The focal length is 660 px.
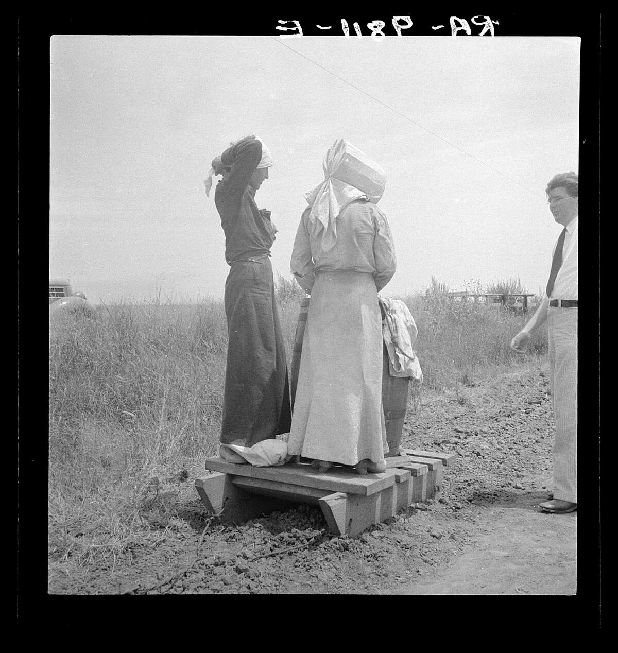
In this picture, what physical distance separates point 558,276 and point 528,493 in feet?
4.55

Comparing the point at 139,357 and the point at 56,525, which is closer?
the point at 56,525

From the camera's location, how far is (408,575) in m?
3.38

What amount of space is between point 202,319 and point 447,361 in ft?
7.38

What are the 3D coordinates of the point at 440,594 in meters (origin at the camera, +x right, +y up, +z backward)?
(0.65, -1.33, -3.27)

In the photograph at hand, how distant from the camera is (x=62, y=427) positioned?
13.3ft

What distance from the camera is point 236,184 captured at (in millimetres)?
3791

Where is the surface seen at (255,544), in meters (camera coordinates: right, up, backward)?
(-0.29, -1.17, -3.53)

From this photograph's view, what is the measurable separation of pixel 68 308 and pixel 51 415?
2.10ft

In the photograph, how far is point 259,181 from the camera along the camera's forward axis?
12.7ft

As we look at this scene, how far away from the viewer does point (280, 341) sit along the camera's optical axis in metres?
4.03

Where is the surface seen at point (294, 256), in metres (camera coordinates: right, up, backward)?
(-0.09, 0.41, -3.89)

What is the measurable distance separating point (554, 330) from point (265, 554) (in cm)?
211

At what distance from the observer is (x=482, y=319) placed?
5.11 metres

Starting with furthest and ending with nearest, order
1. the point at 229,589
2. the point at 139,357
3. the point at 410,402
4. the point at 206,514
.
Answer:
1. the point at 410,402
2. the point at 139,357
3. the point at 206,514
4. the point at 229,589

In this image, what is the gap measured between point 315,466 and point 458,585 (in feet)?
3.24

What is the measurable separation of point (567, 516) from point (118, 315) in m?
3.11

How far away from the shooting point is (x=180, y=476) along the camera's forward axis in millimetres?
4457

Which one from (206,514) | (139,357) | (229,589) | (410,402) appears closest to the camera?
(229,589)

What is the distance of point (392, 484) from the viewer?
147 inches

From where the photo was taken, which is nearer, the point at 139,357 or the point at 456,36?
the point at 456,36

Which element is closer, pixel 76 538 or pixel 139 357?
pixel 76 538

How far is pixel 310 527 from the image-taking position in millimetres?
3627
